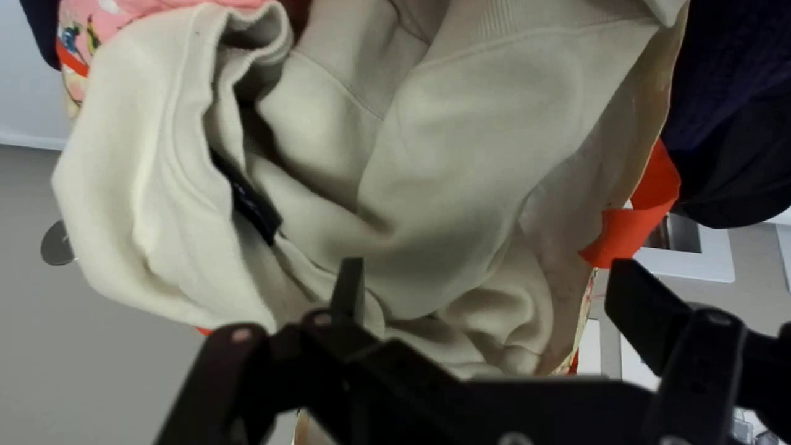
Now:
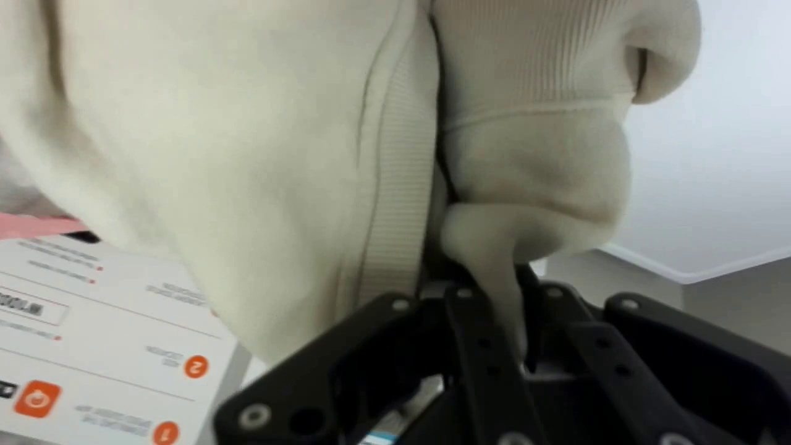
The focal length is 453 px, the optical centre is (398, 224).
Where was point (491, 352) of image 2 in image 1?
on the gripper
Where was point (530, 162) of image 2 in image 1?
out of view
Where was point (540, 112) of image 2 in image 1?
out of view
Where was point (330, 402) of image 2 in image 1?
on the gripper
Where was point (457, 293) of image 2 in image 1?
on the gripper
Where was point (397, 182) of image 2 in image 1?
out of view
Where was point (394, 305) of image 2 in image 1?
on the gripper
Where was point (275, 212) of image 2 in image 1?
out of view
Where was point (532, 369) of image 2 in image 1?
on the gripper
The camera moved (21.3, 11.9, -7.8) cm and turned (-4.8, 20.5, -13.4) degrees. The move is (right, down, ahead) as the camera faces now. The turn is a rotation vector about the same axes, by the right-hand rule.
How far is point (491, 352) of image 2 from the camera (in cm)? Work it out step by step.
In image 1: it moves with the camera, so can't triangulate
Depth by eye ≈ 9.4 cm
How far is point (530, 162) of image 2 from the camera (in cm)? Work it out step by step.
In image 1: out of view, so can't triangulate
Depth by eye ≈ 14.3 cm
